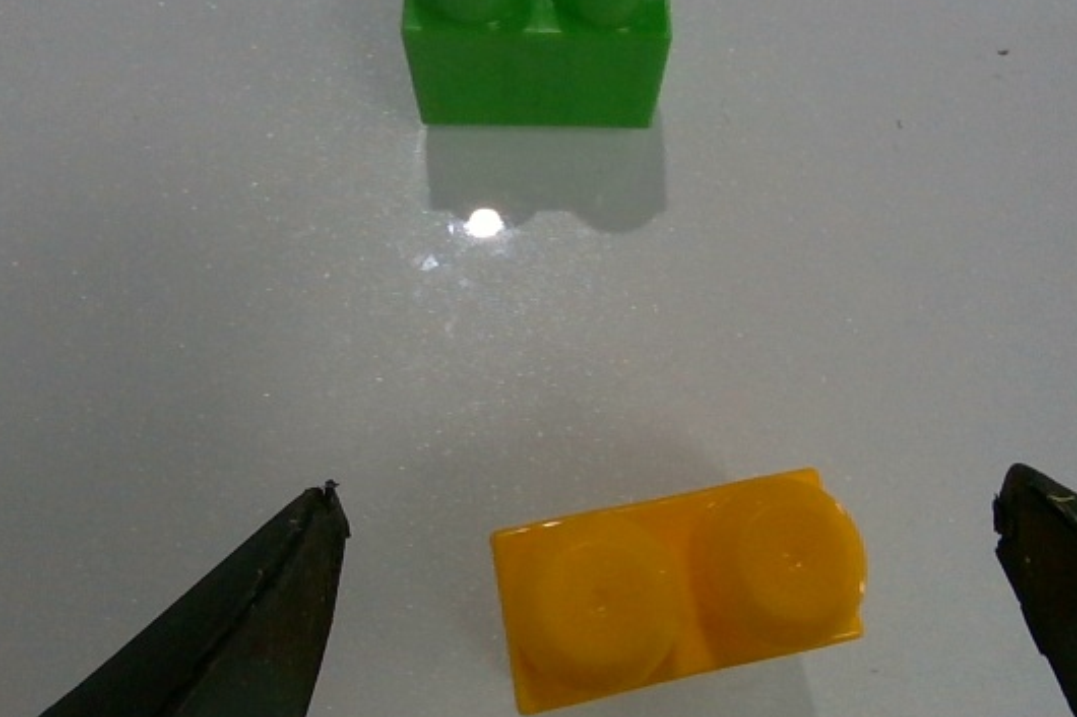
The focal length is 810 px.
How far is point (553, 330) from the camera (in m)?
0.208
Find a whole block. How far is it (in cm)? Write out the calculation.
Pixel: (681, 588)
Edges: (504, 625), (863, 547)
Size in pixels = sqrt((863 - 504)^2 + (625 - 547)^2) = 367 px
True size: about 6.0 cm
Depth = focal length * true size / size in pixels = 810 * 6.0 / 367 = 13.2 cm
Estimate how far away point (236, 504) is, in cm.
18.9
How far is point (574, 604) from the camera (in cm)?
12.6
